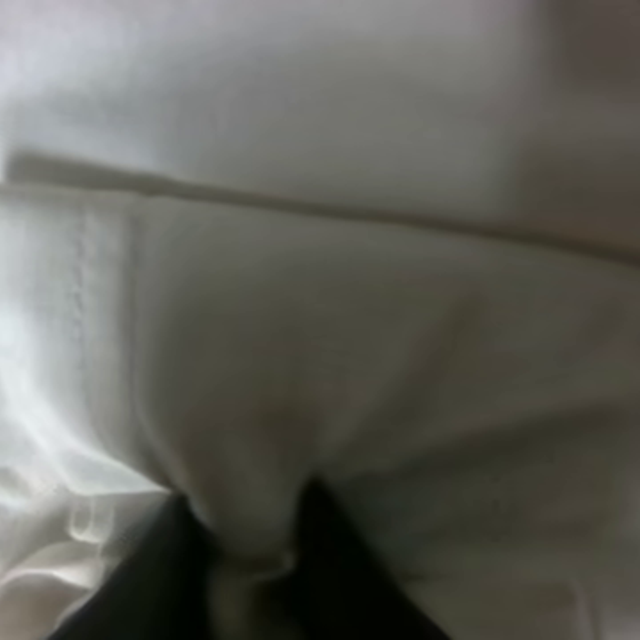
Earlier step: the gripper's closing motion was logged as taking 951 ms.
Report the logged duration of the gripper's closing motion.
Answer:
951 ms
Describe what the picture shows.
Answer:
A blurry close-up shows two dark gripper fingertips at the bottom bunching up a piece of whitish fabric, with its edge running across a pale surface.
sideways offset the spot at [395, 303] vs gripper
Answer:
Approximately 2.0cm right.
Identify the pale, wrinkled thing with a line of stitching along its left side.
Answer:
It is a piece of whitish fabric, possibly a garment or a cloth.
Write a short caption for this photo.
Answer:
Gripper pinching pale stitched fabric
